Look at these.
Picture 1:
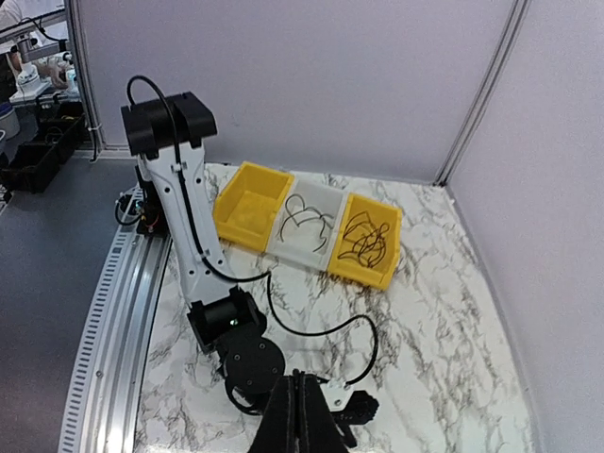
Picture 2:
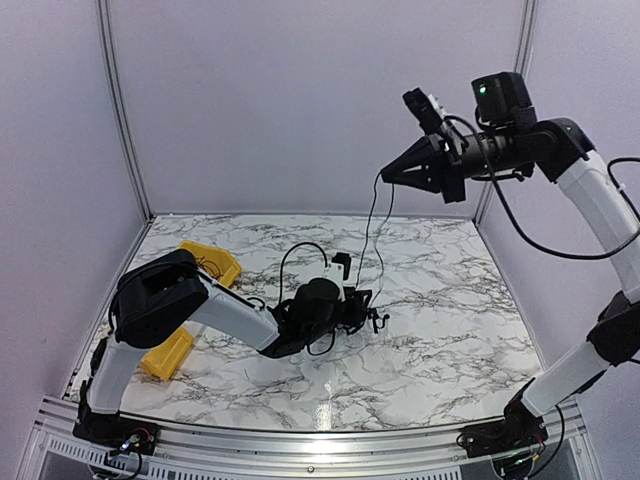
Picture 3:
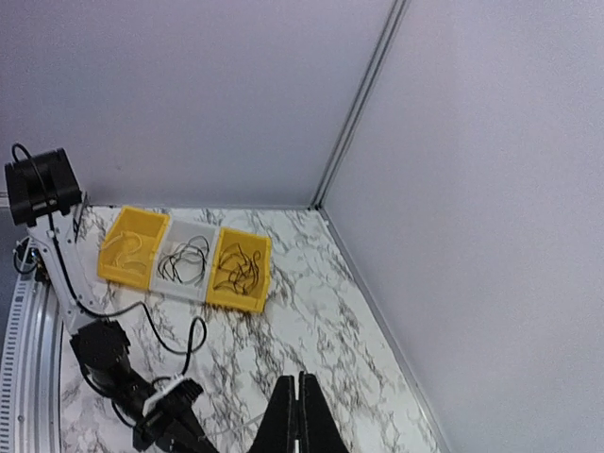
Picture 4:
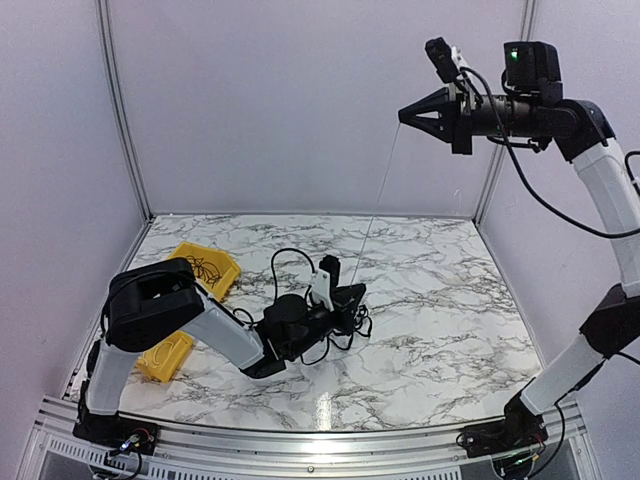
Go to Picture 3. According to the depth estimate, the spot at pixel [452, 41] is 55.6 centimetres from the camera.
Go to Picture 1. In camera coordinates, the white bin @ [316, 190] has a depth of 69.1 centimetres.
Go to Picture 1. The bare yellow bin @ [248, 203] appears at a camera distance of 72.7 centimetres.
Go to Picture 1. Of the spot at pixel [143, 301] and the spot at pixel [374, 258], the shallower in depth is the spot at pixel [143, 301].
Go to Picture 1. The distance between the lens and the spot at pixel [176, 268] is 58.5 centimetres.
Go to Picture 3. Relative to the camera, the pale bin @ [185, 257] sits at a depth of 73.8 centimetres.
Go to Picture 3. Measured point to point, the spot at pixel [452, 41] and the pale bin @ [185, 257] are 77.1 centimetres apart.
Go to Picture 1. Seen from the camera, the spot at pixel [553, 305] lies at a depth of 47.7 centimetres.
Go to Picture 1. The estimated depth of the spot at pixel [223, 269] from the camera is 35.2 centimetres.
